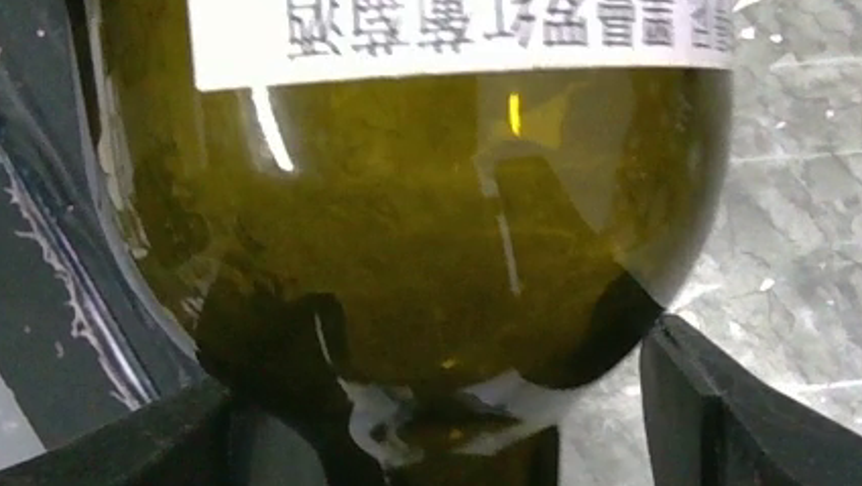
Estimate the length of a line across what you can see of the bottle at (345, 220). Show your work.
Physical size ~ 6.4 cm
Endpoints: (116, 220), (710, 220)
Size in the image = 710 - 116 = 594 px
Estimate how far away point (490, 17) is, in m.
0.082
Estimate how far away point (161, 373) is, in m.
0.333
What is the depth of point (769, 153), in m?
0.282
